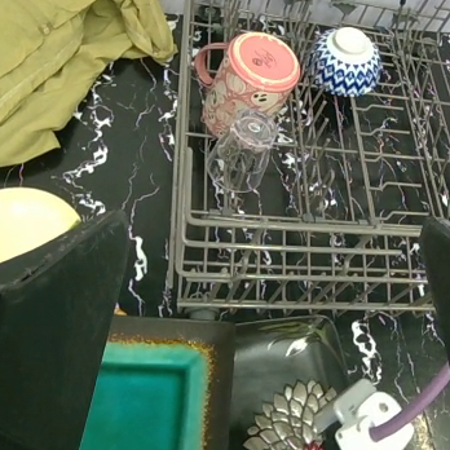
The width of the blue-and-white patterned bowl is 10 cm.
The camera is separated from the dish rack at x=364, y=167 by 68 cm.
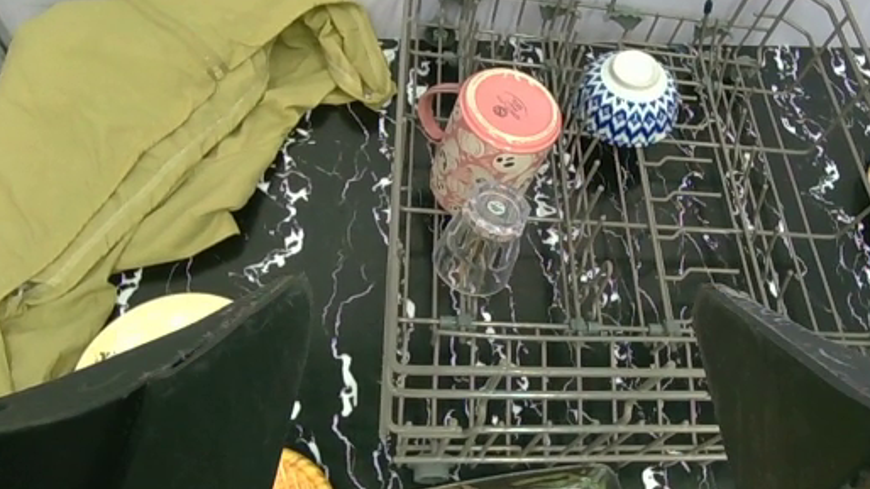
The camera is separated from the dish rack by 56 cm.
